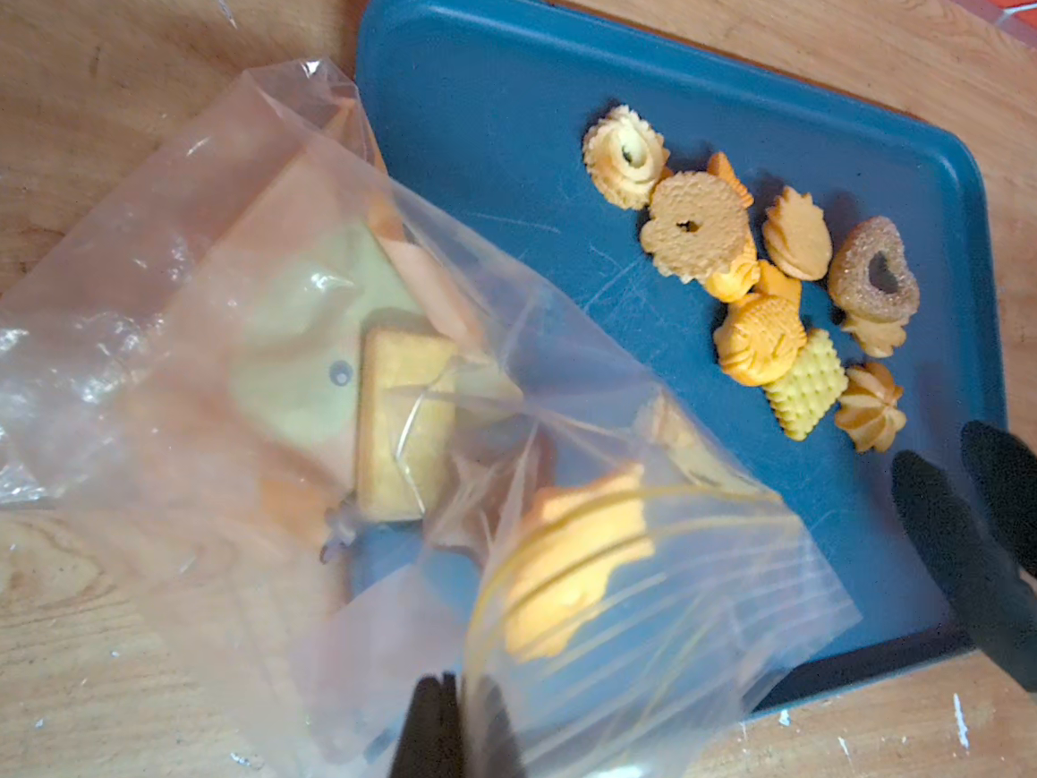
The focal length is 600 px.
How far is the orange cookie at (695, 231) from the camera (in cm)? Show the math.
Physical size ≈ 4.2 cm
Edge pixels: (671, 175), (714, 275)
Size in pixels = √((714 − 671)² + (275 − 175)²) = 109 px
Distance = focal length × physical size / size in pixels = 600 × 4.2 / 109 = 23.1 cm
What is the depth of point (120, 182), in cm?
18.2
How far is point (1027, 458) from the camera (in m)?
0.29
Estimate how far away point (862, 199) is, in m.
0.33
